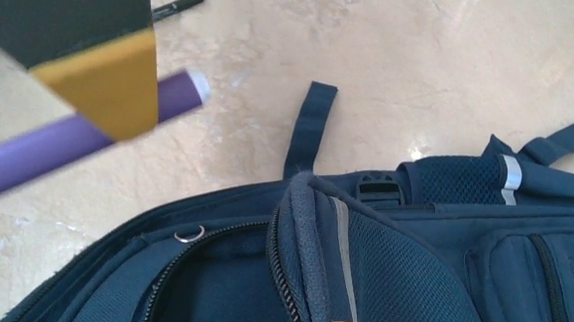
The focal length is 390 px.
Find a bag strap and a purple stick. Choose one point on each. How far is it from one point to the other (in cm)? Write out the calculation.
Bag strap: pixel (309, 127), depth ≈ 32.5 cm
Purple stick: pixel (90, 137), depth ≈ 13.1 cm
Gap across the image ≈ 8.3 cm
Depth gap = 32.5 - 13.1 = 19.4 cm
Distance = sqrt(gap across the image^2 + depth gap^2) = sqrt(8.3^2 + 19.4^2) = 21.1 cm
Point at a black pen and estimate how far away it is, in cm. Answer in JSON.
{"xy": [178, 7], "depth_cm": 38.7}
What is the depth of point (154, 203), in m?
0.284
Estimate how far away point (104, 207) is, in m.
0.277
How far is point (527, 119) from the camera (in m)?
0.372
